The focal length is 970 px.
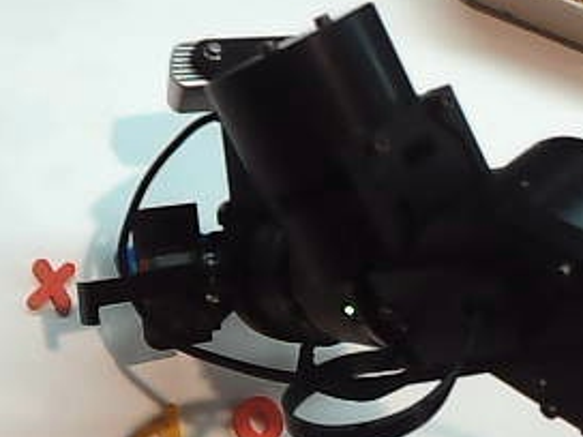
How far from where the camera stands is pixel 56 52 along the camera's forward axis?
52.3cm

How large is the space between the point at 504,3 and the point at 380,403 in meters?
0.279

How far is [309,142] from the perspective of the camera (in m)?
0.299

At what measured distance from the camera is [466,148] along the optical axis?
0.314m

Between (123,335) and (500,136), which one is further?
(500,136)

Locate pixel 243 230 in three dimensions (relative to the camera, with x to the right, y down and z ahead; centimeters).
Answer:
(-1.9, 0.5, 38.8)

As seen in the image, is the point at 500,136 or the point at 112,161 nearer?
the point at 112,161

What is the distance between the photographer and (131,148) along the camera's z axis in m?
0.516

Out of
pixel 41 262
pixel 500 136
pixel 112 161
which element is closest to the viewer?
pixel 41 262

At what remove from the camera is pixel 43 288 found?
1.541ft

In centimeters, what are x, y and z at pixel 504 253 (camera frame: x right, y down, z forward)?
(6.2, 1.0, 27.8)

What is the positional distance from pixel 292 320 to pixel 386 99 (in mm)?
103

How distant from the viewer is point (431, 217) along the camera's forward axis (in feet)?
0.978

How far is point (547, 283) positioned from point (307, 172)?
81 mm

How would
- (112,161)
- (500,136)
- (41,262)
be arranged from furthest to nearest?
1. (500,136)
2. (112,161)
3. (41,262)

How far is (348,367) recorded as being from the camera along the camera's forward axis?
0.326 metres

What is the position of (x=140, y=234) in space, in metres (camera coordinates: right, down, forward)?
(-0.064, 0.007, 0.418)

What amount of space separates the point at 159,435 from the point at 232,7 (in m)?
0.253

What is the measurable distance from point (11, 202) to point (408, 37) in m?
0.265

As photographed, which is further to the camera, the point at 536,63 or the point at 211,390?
the point at 536,63

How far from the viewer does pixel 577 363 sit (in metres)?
0.270

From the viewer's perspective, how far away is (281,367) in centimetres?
49.6

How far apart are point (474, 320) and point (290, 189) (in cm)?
7.3
